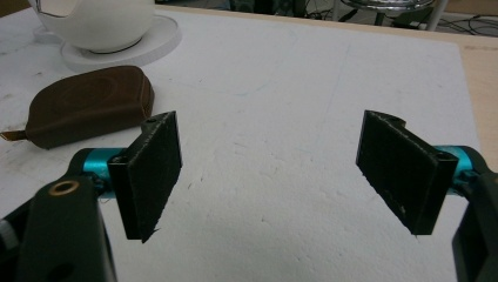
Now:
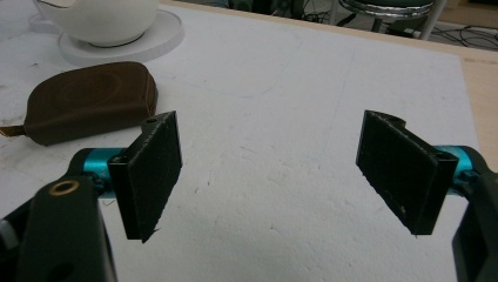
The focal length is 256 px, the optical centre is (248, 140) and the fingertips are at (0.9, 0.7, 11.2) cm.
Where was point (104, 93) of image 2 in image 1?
[101, 97]
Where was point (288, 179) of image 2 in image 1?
[280, 172]
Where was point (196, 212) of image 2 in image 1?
[189, 206]
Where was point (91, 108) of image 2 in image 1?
[88, 111]
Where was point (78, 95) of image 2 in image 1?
[76, 99]
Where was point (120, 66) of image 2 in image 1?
[116, 70]
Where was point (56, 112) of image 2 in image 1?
[56, 116]
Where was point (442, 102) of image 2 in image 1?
[439, 90]
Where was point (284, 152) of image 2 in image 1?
[277, 146]
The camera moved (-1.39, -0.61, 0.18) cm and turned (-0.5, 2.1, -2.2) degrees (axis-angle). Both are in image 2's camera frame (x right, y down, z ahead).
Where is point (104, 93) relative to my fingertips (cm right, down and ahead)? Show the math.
Same point in image 1: (101, 97)
Lens distortion: small
Corrected for the turn = (101, 97) rotated by (0.5, -2.1, 2.2) degrees = (90, 88)
Disparity in x = 90 - 104 = -14 px
Pixels from centre = 90 - 248 = -158 px
Depth = (focal length * move right - pixels from centre * move ahead) / disparity = (256 * (-1.39) - (-158) * 0.18) / (-14) = (-355.84 - (-28.44)) / (-14) = -327.4 / (-14) = 23.4 cm
Right of the camera = (x - centre x) * depth / focal length = (104 - 248) * 23.4 / 256 = -13.2 cm
Down from the camera = (y - centre y) * depth / focal length = (93 - 140) * 23.4 / 256 = -4.3 cm
From the fingertips = (right, down, depth) - fingertips = (-13.2, -4.3, 23.4) - (0.9, 0.7, 11.2) = (-14.1, -5.0, 12.2) cm
Between the fingers? no
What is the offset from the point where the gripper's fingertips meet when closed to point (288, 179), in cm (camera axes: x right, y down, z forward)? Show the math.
Same point in image 1: (280, 172)
Lens distortion: small
Corrected for the turn = (280, 172) rotated by (0.5, -2.1, 2.2) degrees = (269, 171)
Disparity in x = 269 - 288 = -19 px
Pixels from centre = 269 - 248 = 21 px
Depth = (focal length * move right - pixels from centre * move ahead) / disparity = (256 * (-1.39) - 21 * 0.18) / (-19) = (-355.84 - 3.78) / (-19) = -359.62 / (-19) = 18.9 cm
Right of the camera = (x - centre x) * depth / focal length = (288 - 248) * 18.9 / 256 = 3.0 cm
Down from the camera = (y - centre y) * depth / focal length = (179 - 140) * 18.9 / 256 = 2.9 cm
From the fingertips = (right, down, depth) - fingertips = (3.0, 2.9, 18.9) - (0.9, 0.7, 11.2) = (2.1, 2.2, 7.7) cm
Between the fingers? no
